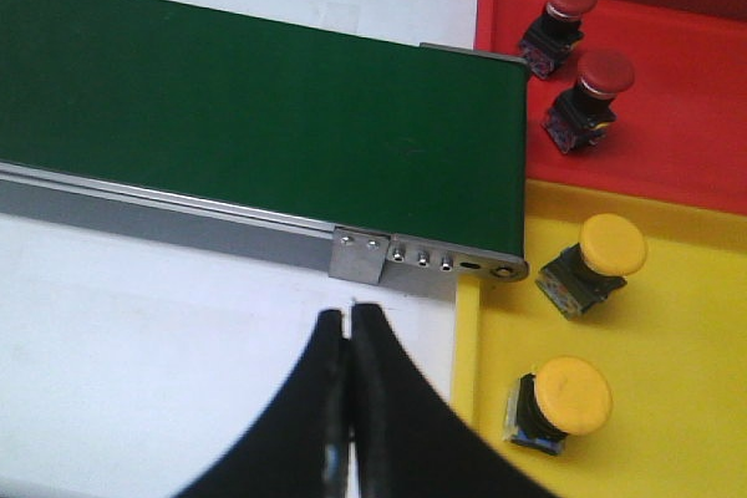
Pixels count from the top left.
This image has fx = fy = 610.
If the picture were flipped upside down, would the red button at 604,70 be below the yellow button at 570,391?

Yes

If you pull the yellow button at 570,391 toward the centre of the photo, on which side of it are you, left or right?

Left

